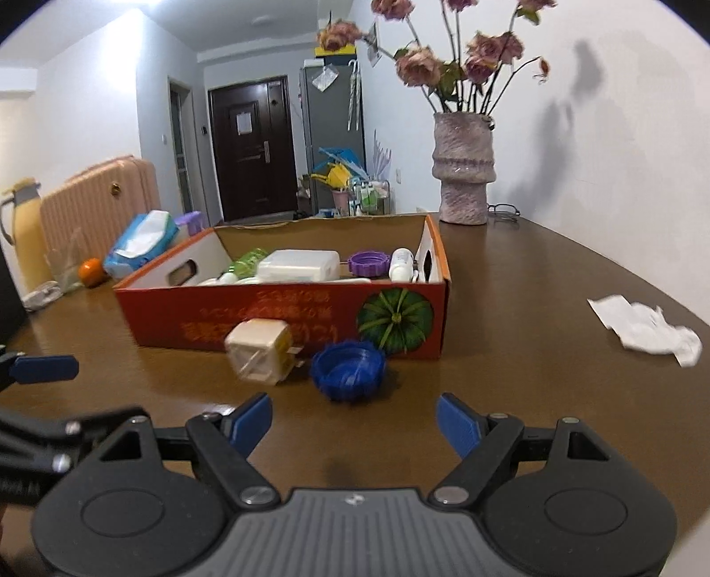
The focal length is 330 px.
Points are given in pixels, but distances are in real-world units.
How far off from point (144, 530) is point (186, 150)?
4.472 meters

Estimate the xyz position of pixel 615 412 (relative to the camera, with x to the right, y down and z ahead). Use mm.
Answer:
(193, 69, 183)

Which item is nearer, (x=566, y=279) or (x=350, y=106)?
(x=566, y=279)

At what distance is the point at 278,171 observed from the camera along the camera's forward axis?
4.317m

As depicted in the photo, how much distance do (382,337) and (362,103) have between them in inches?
119.77

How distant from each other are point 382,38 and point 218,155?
3357mm

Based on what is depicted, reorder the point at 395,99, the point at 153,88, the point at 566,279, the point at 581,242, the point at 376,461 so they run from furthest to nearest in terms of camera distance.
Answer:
the point at 153,88 > the point at 395,99 > the point at 581,242 > the point at 566,279 > the point at 376,461

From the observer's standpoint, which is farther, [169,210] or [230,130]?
[230,130]

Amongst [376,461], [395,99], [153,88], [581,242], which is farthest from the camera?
[153,88]

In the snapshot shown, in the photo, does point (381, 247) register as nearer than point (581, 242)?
Yes

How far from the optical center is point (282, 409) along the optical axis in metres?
0.227

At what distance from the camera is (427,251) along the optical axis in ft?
1.198

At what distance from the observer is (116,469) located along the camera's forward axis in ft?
0.174

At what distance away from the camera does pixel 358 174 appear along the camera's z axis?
2.377 metres

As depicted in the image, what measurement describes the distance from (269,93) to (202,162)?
1.367 metres

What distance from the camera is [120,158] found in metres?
0.529

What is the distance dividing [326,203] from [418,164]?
66.37 inches

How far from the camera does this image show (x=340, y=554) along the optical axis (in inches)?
1.64

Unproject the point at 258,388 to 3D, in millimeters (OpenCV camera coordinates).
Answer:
(-76, 53, 247)

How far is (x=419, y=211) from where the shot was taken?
5.306ft

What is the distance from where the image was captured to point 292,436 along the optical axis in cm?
20.3

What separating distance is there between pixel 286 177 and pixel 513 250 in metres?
4.514

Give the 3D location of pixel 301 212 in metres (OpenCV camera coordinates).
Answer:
(-0.713, -1.411, 4.120)
